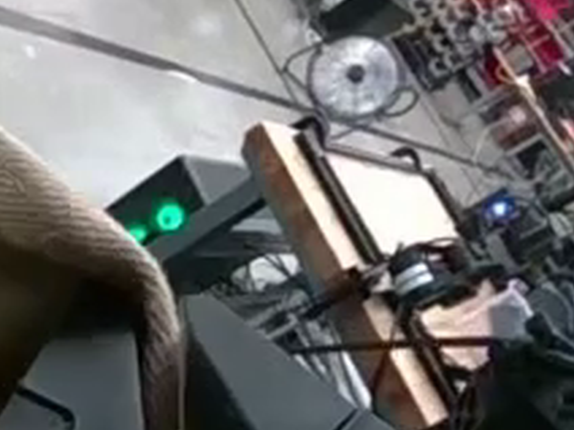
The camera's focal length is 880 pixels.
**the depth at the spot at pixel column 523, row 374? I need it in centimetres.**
About 48.8 centimetres from the camera.

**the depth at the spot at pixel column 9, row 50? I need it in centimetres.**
About 272.3 centimetres from the camera.

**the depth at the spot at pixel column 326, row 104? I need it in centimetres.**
About 476.9 centimetres from the camera.

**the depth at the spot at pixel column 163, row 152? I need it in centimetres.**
About 322.9 centimetres from the camera.

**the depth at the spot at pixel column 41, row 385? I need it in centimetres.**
About 7.4 centimetres from the camera.

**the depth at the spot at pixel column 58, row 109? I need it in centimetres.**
About 277.2 centimetres from the camera.

